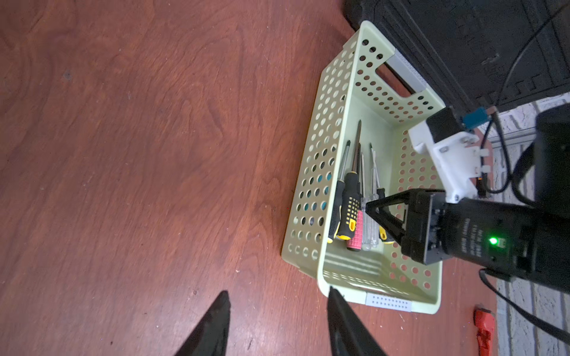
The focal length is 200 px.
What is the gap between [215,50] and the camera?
0.776ft

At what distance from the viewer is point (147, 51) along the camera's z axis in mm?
202

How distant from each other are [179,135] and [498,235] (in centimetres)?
31.0

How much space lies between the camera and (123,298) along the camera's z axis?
0.170 metres

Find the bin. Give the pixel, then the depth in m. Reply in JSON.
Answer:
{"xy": [321, 154], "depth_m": 0.232}

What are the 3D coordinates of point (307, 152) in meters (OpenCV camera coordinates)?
(0.034, -0.036, 0.266)

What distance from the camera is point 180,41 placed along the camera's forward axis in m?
0.218

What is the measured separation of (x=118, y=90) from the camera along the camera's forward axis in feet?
0.610

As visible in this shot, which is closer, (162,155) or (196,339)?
(196,339)

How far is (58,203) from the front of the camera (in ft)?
0.518

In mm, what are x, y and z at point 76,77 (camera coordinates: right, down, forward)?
(-178, -84, 172)

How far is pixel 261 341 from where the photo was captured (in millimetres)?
222

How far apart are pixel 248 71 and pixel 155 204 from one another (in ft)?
0.599

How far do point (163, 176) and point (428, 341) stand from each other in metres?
0.514

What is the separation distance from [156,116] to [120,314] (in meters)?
0.169

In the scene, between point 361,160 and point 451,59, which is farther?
point 451,59

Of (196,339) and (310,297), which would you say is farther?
(310,297)

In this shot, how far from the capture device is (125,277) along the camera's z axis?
0.565ft
